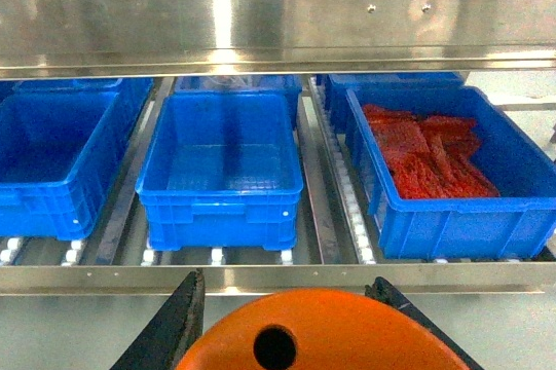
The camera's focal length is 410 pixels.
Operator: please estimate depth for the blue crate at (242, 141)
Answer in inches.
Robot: Approximately 46.9 inches.
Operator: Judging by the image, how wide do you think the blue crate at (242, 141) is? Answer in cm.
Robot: 32.0 centimeters, roughly.
